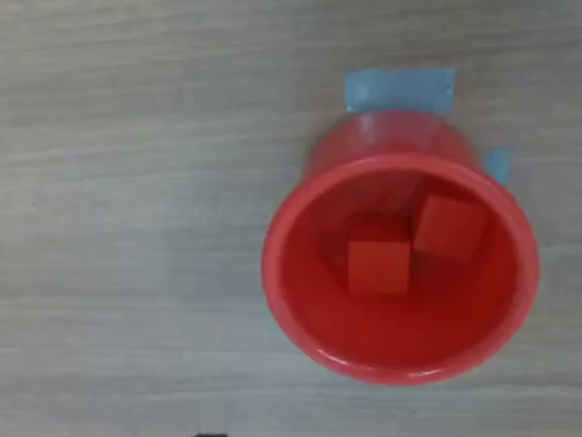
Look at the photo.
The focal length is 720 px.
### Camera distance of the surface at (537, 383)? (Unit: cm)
35.9 centimeters

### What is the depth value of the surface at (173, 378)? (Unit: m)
0.381 meters

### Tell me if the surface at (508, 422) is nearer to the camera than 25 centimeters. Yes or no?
no

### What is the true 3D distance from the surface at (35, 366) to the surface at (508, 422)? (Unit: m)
0.248 meters

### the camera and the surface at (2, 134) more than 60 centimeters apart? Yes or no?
no

